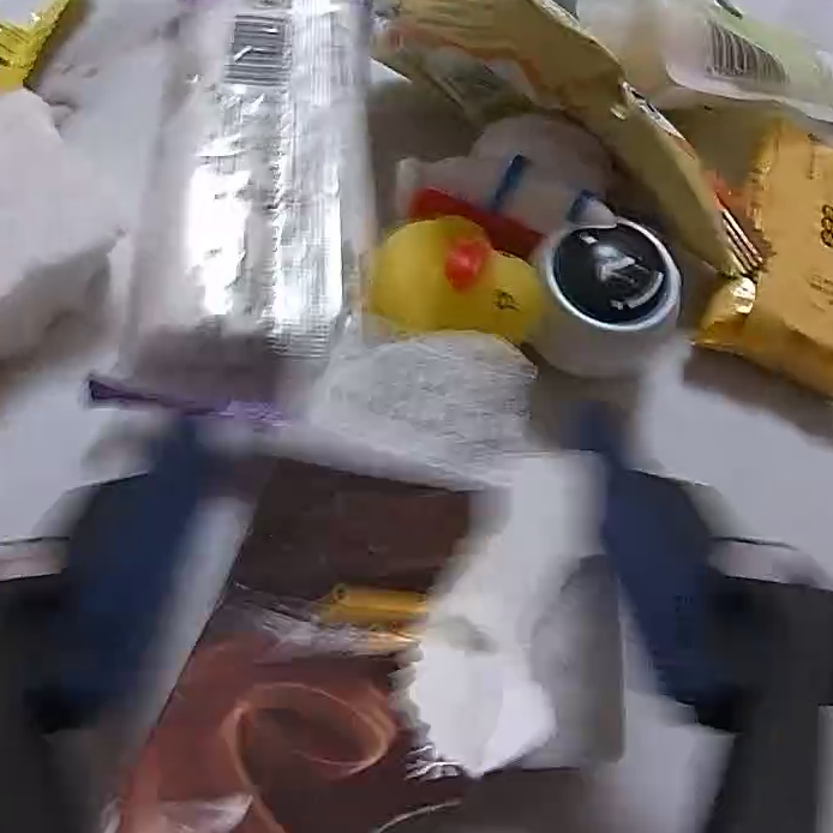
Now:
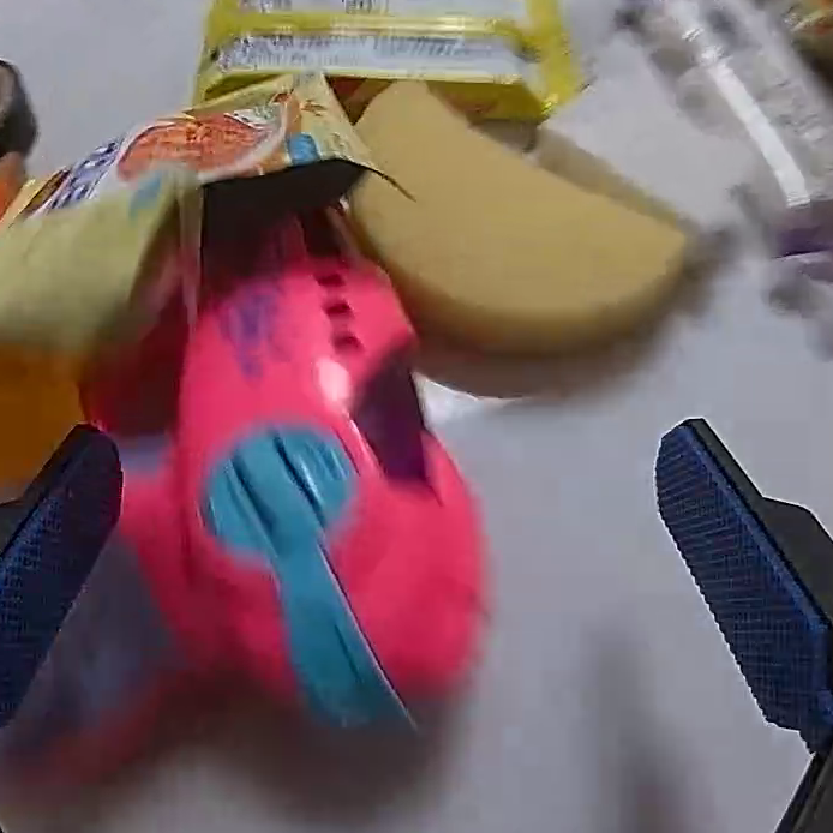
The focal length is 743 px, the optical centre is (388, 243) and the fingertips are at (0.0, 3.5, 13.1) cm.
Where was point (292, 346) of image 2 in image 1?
out of view
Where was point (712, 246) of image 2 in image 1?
[29, 331]
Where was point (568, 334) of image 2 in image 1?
out of view
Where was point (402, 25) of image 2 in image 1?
out of view
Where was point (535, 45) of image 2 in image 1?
out of view
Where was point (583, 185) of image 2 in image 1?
out of view
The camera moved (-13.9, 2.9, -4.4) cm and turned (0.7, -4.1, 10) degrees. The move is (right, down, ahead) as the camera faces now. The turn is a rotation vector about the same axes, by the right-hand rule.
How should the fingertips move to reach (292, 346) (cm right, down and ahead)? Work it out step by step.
Match in image 1: out of view, so can't triangulate
Depth by eye ≈ 12.1 cm
Right of the camera = (x - centre x) · depth / focal length = (292 - 388) · 12.1 / 743 = -1.6 cm
Down from the camera = (y - centre y) · depth / focal length = (346 - 243) · 12.1 / 743 = 1.7 cm
Offset = (right, down, depth) - fingertips = (-1.6, 1.7, 12.1) - (0.0, 3.5, 13.1) = (-1.6, -1.8, -1.0) cm
Between the fingers? no
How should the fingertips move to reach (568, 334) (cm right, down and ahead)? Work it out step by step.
Match in image 1: out of view, so can't triangulate
Depth by eye ≈ 15.2 cm
Right of the camera = (x - centre x) · depth / focal length = (568 - 388) · 15.2 / 743 = 3.7 cm
Down from the camera = (y - centre y) · depth / focal length = (334 - 243) · 15.2 / 743 = 1.9 cm
Offset = (right, down, depth) - fingertips = (3.7, 1.9, 15.2) - (0.0, 3.5, 13.1) = (3.7, -1.6, 2.1) cm
Between the fingers? no
